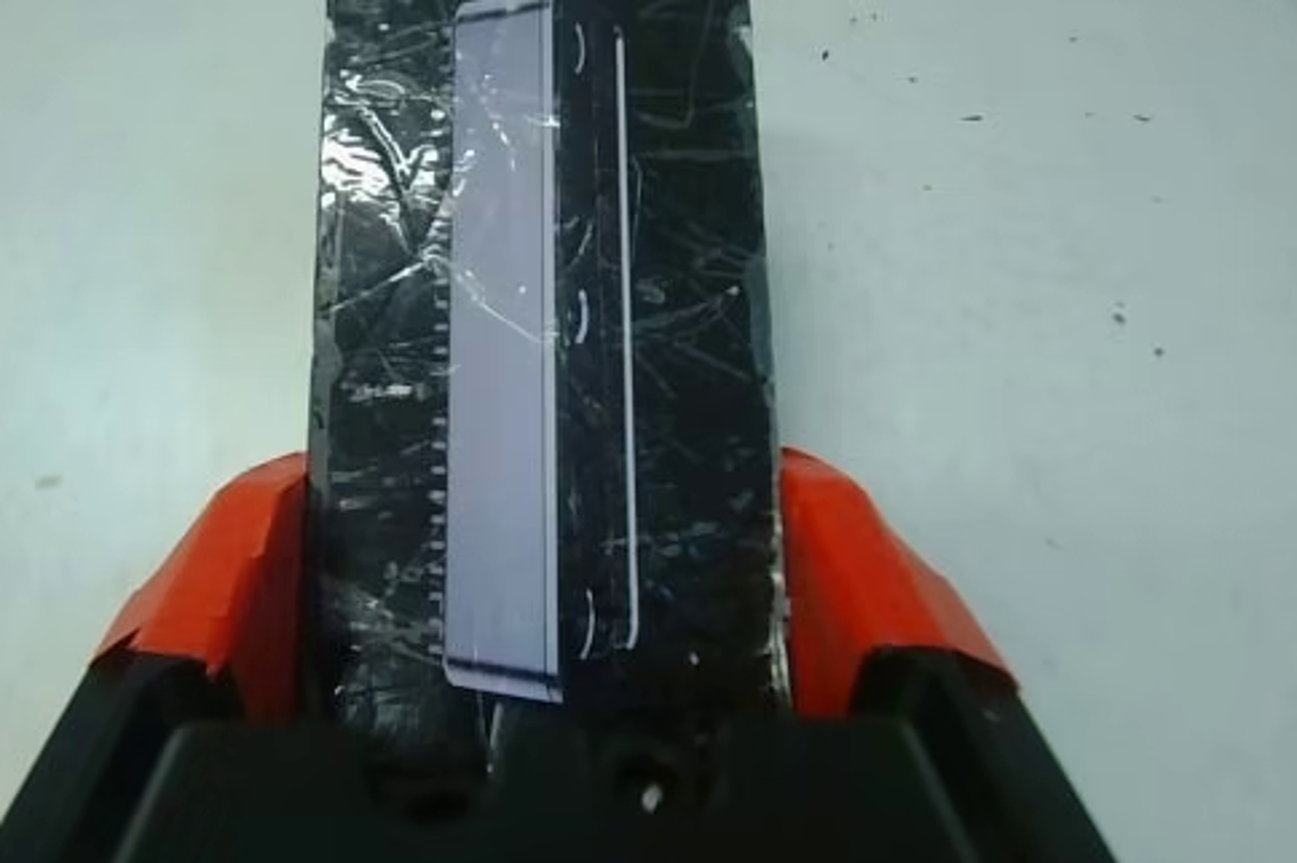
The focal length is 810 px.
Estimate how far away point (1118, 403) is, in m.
0.139
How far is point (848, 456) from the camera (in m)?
0.130
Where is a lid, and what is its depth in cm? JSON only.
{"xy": [542, 328], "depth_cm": 10.5}
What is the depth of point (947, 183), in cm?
15.3
